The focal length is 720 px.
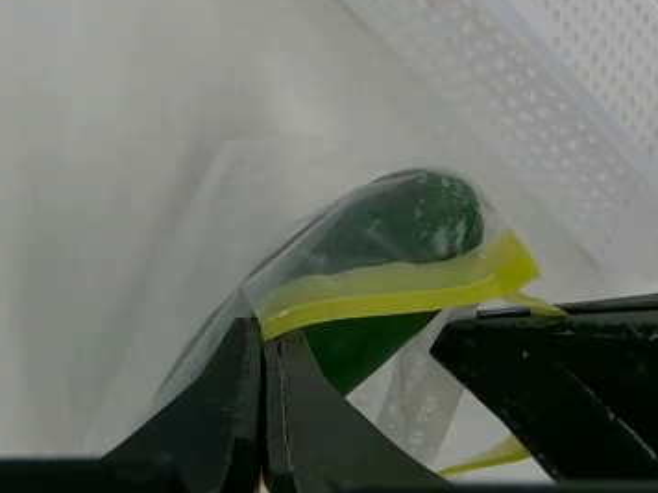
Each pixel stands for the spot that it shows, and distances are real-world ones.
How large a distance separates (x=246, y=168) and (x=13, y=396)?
0.14m

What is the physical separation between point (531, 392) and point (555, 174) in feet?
0.66

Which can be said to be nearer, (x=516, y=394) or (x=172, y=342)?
(x=516, y=394)

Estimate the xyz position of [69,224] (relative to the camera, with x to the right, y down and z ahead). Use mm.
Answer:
(-107, -9, 290)

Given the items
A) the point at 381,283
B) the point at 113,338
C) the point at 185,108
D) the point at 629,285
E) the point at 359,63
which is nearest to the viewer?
the point at 381,283

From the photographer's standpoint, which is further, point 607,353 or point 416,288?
point 607,353

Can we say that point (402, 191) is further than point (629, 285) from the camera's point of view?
No

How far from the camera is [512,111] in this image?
0.35 meters

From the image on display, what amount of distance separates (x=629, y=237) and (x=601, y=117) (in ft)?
0.32

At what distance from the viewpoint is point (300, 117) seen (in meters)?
0.35

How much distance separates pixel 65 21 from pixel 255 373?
248mm

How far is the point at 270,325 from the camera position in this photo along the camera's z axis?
0.14 meters

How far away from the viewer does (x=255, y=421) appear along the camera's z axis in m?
0.09

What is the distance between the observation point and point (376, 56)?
0.39 metres

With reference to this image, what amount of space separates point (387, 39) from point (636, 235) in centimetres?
15.8

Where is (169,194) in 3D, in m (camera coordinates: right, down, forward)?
(-0.071, -0.023, 0.314)

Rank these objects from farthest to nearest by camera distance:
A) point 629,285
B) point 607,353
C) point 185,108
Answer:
point 629,285 > point 185,108 > point 607,353

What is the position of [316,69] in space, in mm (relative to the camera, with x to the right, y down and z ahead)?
(-7, -89, 364)

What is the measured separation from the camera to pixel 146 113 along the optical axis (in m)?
0.32

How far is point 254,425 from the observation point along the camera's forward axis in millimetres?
90

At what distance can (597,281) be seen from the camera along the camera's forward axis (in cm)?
43.8

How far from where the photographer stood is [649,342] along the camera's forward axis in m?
0.17

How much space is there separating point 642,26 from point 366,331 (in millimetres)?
416
